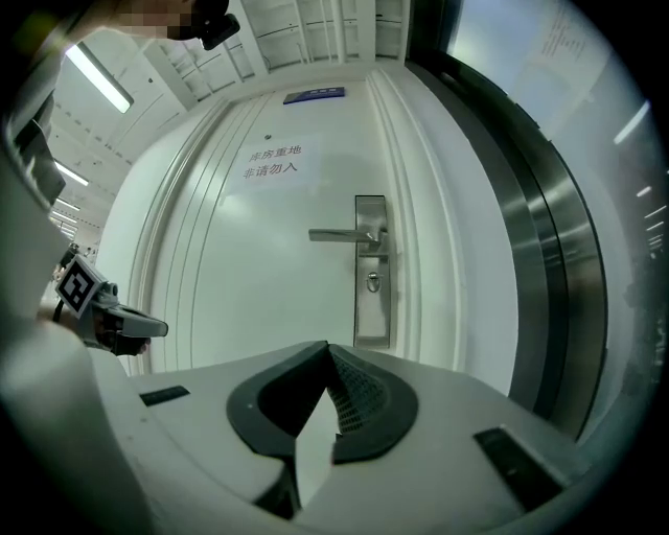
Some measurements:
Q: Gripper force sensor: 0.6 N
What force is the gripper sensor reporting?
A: The gripper force sensor reads 0.6 N.
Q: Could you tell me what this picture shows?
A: A fisheye view looks past a gripper's dark jaws at a closed white door with a metal handle and a Chinese notice, in a room with a white ceiling and strip lights.
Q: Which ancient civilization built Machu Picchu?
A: The Inca
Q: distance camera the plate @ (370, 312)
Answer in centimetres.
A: 30.0cm
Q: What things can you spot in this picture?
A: I can see a white door with a lever handle and lock, a paper notice, a small blue sign, ceiling lights, gripper jaws, and another device with a square marker on it.
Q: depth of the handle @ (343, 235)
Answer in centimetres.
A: 27.7cm
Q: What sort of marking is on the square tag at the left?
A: It has a blocky black-and-white pattern, like a fiducial marker.
